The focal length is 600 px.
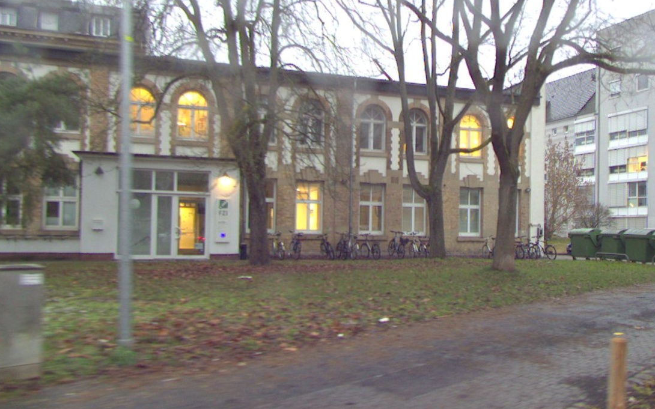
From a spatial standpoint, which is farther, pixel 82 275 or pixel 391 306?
pixel 82 275

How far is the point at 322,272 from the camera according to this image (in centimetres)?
1480

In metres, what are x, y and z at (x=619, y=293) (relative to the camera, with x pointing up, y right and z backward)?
(-1.68, 5.75, -11.38)

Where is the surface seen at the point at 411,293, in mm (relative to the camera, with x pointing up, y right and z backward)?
(-1582, 1549, -10804)

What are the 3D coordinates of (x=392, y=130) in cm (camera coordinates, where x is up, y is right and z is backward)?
(323, 296, -2704)

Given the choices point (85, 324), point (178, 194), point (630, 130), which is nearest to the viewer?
point (85, 324)

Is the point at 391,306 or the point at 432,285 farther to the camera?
the point at 432,285

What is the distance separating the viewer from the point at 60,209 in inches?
933

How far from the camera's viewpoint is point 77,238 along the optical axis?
2195 centimetres

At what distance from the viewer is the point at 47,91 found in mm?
17768

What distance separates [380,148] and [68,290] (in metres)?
17.6

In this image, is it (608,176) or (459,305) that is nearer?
(459,305)

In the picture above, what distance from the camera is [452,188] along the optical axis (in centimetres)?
2765

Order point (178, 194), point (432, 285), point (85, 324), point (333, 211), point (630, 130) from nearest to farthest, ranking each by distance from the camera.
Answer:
point (85, 324) → point (432, 285) → point (178, 194) → point (333, 211) → point (630, 130)

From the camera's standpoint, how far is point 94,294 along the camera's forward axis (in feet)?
36.7

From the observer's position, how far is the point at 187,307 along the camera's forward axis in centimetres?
905

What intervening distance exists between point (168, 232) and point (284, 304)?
16271mm

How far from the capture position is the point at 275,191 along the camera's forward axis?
2591 centimetres

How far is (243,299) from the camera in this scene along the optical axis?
9921 millimetres

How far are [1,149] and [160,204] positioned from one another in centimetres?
861

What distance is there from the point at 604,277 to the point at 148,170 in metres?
17.4

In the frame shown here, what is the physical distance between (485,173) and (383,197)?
17.1ft

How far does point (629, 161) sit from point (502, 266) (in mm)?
45175
